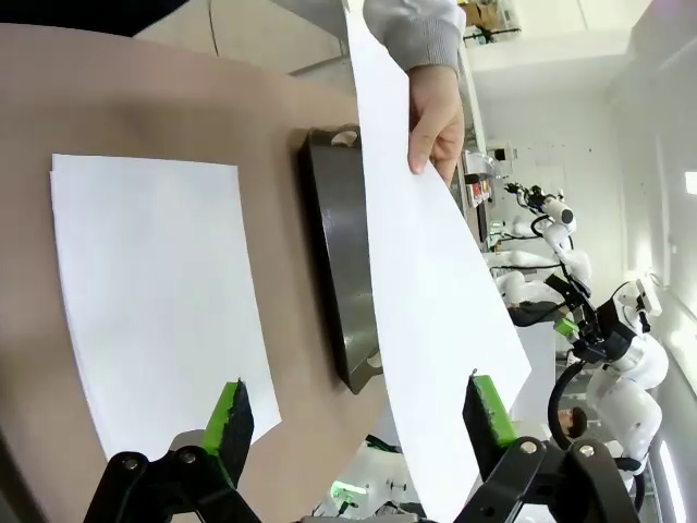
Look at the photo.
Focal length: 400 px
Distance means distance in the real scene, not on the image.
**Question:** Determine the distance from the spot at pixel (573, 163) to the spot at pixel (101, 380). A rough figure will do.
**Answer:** 499 centimetres

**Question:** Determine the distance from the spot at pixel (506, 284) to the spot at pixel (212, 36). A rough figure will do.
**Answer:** 209 centimetres

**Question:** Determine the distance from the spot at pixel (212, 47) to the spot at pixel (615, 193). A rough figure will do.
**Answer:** 448 centimetres

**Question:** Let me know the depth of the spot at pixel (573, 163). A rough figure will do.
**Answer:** 410 centimetres

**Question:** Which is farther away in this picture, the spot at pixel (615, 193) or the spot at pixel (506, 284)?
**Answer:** The spot at pixel (615, 193)

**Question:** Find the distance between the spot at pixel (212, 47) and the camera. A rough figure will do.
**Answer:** 159 centimetres

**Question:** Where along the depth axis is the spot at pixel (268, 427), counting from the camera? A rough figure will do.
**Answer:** 42 centimetres

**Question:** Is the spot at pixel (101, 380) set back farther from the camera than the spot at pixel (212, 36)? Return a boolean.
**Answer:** False

